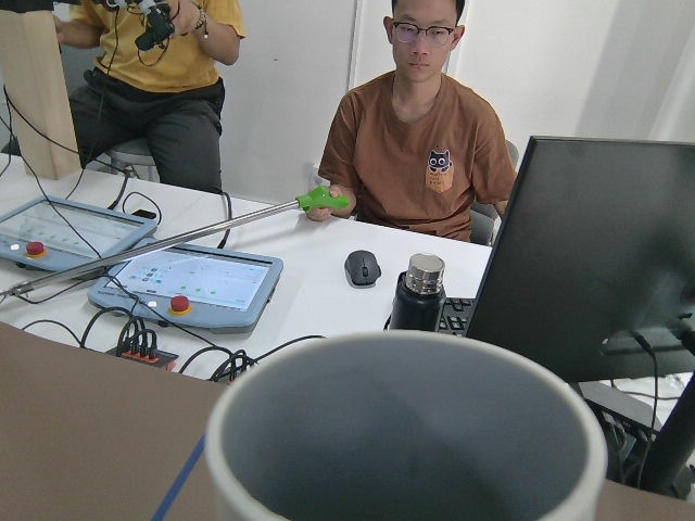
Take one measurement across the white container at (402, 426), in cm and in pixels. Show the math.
Physical size ~ 8.9 cm
Edges: (207, 426), (597, 426)
Size in pixels = 597 - 207 = 390 px
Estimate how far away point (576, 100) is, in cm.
216.3
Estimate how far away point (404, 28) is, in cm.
122.4
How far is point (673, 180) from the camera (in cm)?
48.3
